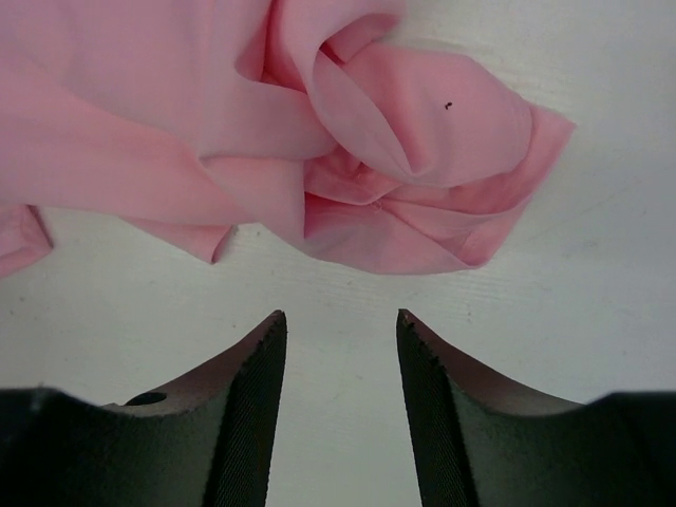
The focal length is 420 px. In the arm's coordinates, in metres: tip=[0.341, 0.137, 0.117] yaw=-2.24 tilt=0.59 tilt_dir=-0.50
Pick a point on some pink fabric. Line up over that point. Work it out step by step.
Pink fabric: at (280, 132)
Spot straight below the gripper: (358, 258)
Error right in the picture ~ -0.030 m
Error up in the picture ~ 0.060 m
Picture right, in the arm's axes = (cos(yaw), sin(yaw)) = (cos(-2.24), sin(-2.24)) = (-0.620, -0.784)
Picture up, in the arm's axes = (-sin(yaw), cos(yaw)) = (0.784, -0.620)
Move = error right * picture right + error up * picture up = -0.030 * (-0.620, -0.784) + 0.060 * (0.784, -0.620) = (0.066, -0.014) m
New position = tip + move = (0.341, 0.137) + (0.066, -0.014) = (0.407, 0.123) m
Distance to move = sqrt(0.066**2 + (-0.014)**2) = 0.067 m
Lined up before moving (within 0.02 m)? 0.067 >= 0.02, so no
